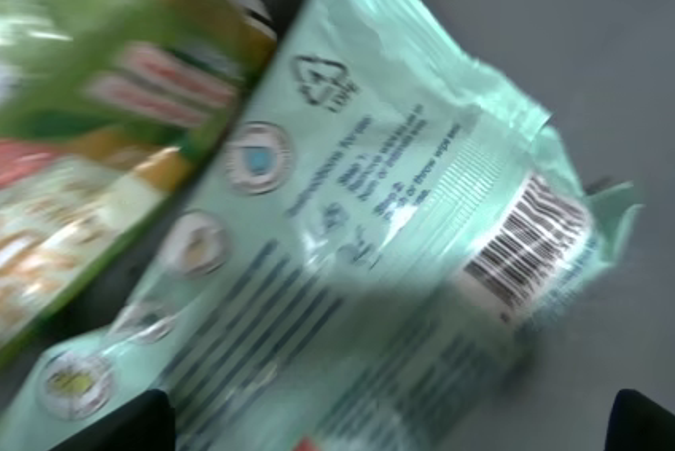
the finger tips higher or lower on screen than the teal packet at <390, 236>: lower
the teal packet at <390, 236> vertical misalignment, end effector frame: up by 3cm
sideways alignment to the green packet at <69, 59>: left by 4cm
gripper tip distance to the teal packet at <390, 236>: 3cm
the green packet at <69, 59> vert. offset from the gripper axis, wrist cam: up by 6cm
